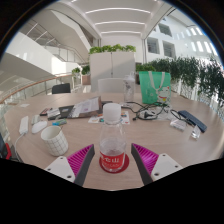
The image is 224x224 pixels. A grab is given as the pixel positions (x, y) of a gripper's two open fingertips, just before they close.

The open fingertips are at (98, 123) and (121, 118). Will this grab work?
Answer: Yes

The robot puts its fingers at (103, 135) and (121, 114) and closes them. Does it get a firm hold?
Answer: Yes

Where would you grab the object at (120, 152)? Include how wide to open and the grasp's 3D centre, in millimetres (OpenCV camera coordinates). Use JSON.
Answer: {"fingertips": [[95, 125], [127, 120]], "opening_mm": 57, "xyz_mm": [-1, 20, 148]}

